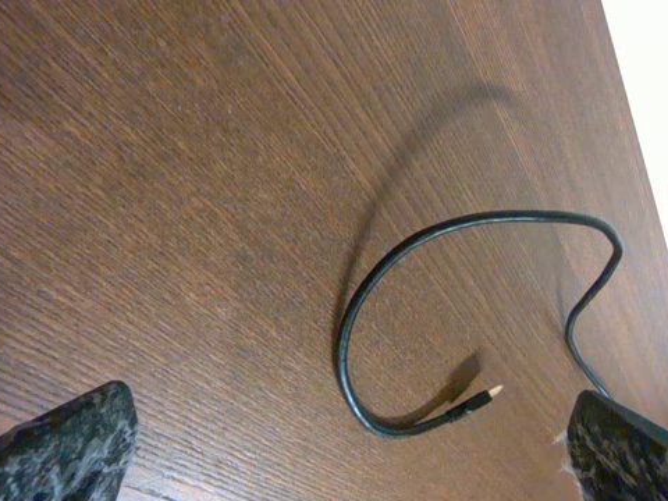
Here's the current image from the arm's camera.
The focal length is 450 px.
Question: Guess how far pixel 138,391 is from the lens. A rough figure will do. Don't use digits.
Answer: Seventeen centimetres.

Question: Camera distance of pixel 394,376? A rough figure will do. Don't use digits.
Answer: Twenty-four centimetres.

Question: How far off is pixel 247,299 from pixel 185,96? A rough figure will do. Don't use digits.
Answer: Eight centimetres.

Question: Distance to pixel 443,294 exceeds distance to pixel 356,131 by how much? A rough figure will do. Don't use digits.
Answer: Five centimetres.

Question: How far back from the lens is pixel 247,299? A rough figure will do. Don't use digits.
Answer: Nineteen centimetres.

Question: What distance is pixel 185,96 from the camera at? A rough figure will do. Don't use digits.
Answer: Sixteen centimetres.

